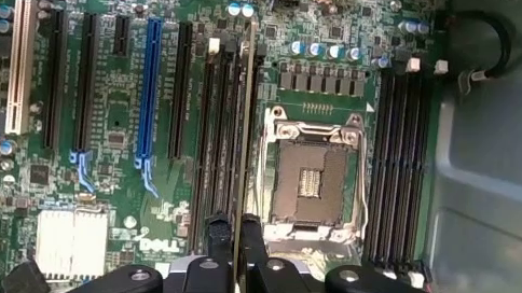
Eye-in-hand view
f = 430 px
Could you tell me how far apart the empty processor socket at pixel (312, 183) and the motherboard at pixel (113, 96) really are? 148 millimetres
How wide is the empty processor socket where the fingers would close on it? 48 millimetres
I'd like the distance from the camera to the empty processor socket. 294 millimetres
